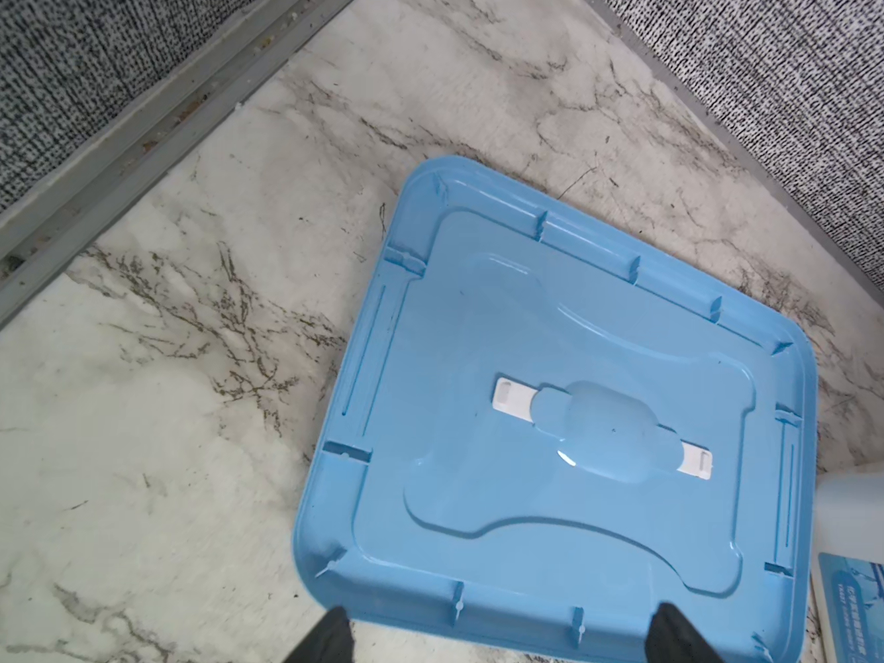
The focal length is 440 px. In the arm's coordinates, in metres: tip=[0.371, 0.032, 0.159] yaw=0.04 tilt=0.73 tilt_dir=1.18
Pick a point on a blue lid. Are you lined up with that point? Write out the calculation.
Blue lid: pixel (565, 459)
Spot straight below the gripper: (393, 537)
Offset right in the image ≈ 0.104 m
Offset up in the image ≈ 0.037 m
Image right, in the arm's axes = (cos(yaw), sin(yaw)) = (cos(0.04), sin(0.04)) = (0.999, 0.040)
Image up, in the arm's axes = (-sin(yaw), cos(yaw)) = (-0.040, 0.999)
Move = offset right * image right + offset up * image up = 0.104 * (0.999, 0.040) + 0.037 * (-0.040, 0.999) = (0.102, 0.041) m
Target = tip + move = (0.371, 0.032) + (0.102, 0.041) = (0.473, 0.073) m
Distance to move = sqrt(0.102^2 + 0.041^2) = 0.110 m
Lined up (within 0.02 m)? 0.110 >= 0.02, so no
